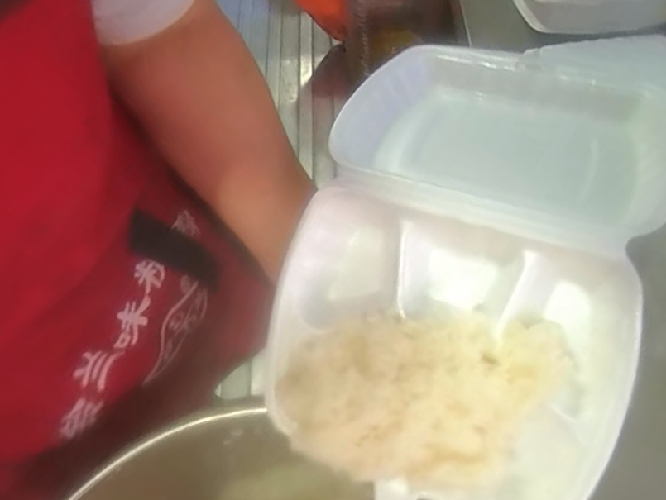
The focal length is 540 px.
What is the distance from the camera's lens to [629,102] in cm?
37.3

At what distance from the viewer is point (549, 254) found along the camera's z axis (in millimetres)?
296

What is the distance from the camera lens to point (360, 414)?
1.030ft

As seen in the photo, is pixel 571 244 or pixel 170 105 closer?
pixel 571 244

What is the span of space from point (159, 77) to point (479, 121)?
24.3cm

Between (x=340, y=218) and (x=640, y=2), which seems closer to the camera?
(x=340, y=218)

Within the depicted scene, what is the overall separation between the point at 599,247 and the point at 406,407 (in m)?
0.137

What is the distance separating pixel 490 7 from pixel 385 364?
73.0cm

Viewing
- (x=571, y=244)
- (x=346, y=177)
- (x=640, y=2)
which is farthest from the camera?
(x=640, y=2)

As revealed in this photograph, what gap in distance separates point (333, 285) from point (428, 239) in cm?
7.5

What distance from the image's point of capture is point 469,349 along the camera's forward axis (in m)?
0.305

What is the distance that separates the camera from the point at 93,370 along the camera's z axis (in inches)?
16.12

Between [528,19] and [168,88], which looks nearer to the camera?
[168,88]

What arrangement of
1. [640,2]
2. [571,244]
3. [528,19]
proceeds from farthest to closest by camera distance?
[528,19] > [640,2] > [571,244]

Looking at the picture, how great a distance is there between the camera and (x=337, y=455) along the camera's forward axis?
322 mm

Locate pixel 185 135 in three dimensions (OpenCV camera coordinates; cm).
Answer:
(-9.5, -7.6, 36.8)

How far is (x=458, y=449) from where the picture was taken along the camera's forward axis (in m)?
0.300

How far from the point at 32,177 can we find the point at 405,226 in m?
0.190

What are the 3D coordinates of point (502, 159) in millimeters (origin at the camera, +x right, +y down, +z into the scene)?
(143, -77, 443)

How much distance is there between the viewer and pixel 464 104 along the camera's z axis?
17.08 inches

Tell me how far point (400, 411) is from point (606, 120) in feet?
0.849

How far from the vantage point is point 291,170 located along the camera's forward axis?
37.0cm

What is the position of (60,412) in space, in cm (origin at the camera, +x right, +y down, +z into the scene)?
(-18.3, 11.0, 40.1)
